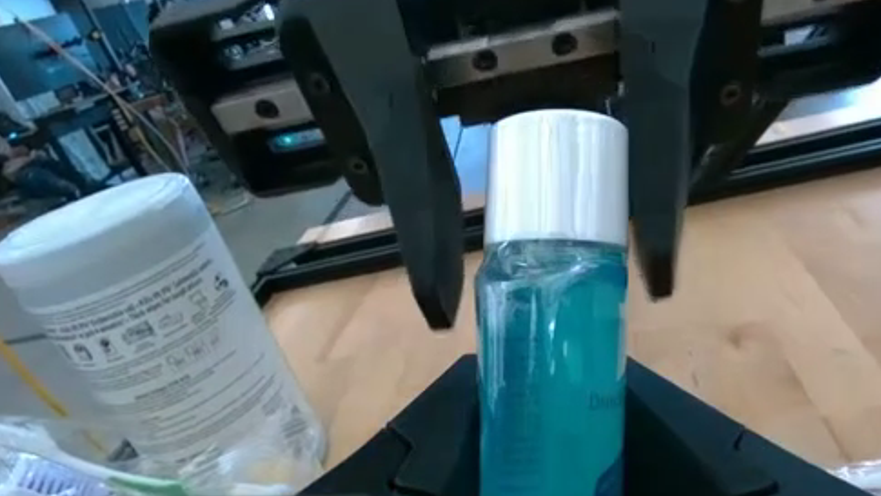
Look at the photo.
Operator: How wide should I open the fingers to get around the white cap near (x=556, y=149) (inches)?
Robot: Close to 0.8 inches.
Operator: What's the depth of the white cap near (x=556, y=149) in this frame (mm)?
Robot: Close to 84 millimetres.
